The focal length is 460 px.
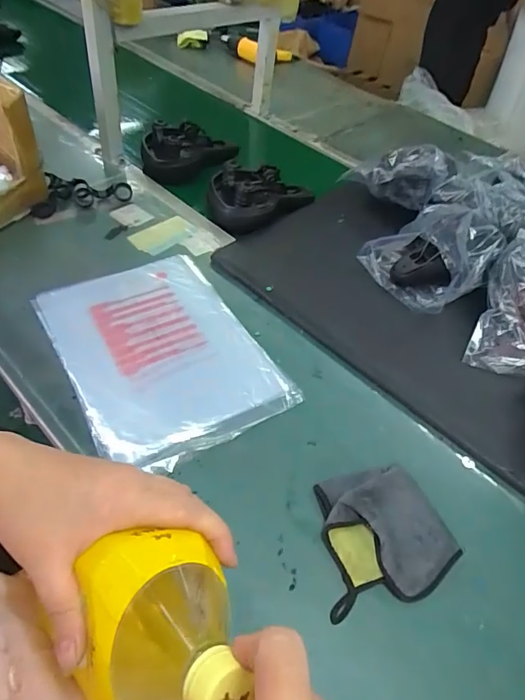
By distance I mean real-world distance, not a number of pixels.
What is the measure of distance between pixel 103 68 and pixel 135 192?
10.72 inches

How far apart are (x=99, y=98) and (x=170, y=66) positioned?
1.684 feet

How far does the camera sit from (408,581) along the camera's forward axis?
580 millimetres

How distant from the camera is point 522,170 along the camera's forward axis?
3.449 ft

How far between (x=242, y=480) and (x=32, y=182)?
2.412 feet

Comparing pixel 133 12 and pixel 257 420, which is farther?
pixel 133 12

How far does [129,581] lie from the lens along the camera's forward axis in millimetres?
237

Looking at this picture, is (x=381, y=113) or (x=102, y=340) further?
(x=381, y=113)

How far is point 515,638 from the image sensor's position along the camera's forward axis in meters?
0.564

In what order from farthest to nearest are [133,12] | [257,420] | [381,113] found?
1. [381,113]
2. [133,12]
3. [257,420]

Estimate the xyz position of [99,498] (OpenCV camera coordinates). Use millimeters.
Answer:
(-93, 85, 261)

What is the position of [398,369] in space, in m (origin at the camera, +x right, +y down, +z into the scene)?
(0.253, 0.035, 0.867)

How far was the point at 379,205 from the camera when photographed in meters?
1.099

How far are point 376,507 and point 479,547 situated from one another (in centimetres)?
14.7

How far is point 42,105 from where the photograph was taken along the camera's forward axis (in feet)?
4.127

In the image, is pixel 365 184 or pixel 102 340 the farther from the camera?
pixel 365 184

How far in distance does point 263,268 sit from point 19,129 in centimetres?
52.7

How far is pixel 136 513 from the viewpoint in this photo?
0.264 meters

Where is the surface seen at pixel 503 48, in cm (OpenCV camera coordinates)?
(115.5, -144.7, 223.7)

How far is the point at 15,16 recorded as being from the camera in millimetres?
1579

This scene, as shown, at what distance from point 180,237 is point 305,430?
20.36 inches

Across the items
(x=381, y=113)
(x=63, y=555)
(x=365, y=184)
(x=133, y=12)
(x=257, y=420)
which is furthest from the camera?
(x=381, y=113)

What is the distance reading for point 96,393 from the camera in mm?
727
